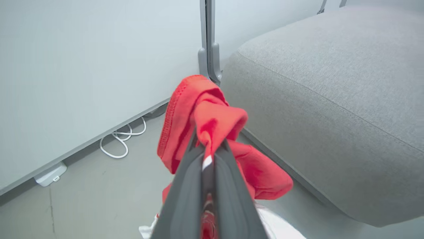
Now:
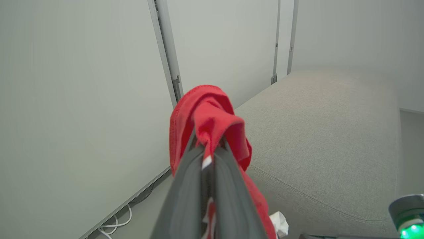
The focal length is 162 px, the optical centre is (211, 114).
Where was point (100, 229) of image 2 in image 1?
[115, 135]
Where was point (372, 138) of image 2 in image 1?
out of view
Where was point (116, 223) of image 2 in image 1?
[131, 132]
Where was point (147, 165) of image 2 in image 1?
[165, 80]
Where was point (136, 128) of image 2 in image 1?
[156, 31]
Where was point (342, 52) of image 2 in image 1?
out of view
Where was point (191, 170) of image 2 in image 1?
on the gripper
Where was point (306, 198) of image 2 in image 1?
[363, 124]
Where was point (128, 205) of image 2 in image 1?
[142, 118]
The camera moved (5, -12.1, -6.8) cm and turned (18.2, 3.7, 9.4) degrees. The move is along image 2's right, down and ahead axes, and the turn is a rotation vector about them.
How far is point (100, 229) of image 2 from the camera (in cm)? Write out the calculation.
Same point in image 1: (115, 135)
Lens distortion: too large to triangulate
Depth by eye ~ 64.5 cm
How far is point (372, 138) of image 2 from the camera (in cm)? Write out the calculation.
Same point in image 1: out of view, so can't triangulate
Depth by eye ~ 43.8 cm
